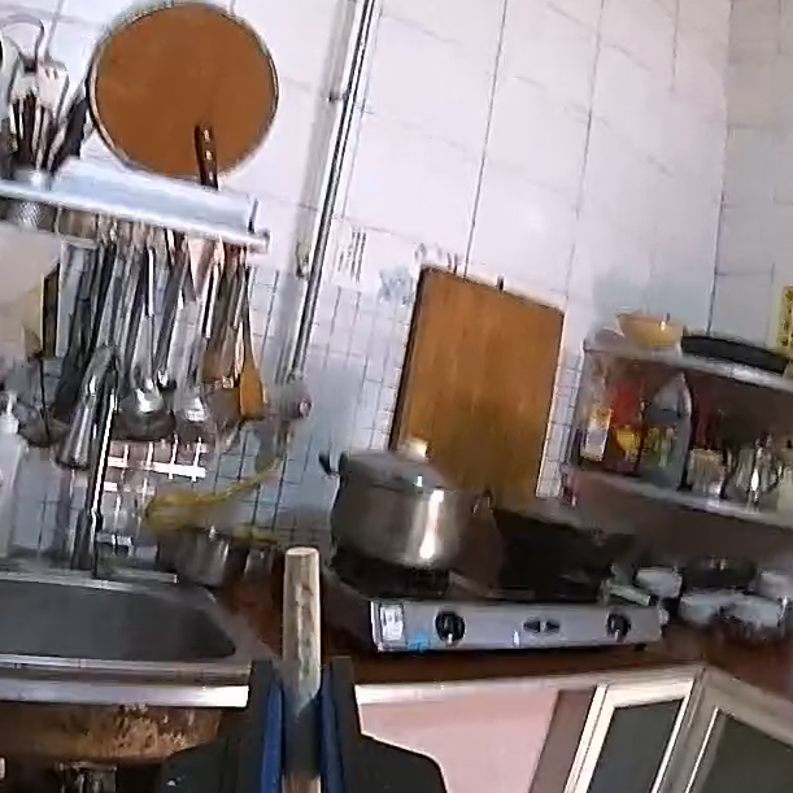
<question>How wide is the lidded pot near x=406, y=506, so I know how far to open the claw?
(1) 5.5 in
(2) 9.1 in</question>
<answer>2</answer>
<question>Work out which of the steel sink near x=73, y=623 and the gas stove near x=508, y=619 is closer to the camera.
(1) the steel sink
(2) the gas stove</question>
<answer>1</answer>
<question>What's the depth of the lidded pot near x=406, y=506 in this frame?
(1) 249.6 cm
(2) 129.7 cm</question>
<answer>2</answer>
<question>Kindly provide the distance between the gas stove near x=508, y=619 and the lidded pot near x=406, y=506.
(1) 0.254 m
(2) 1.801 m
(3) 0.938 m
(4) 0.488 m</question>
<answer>1</answer>
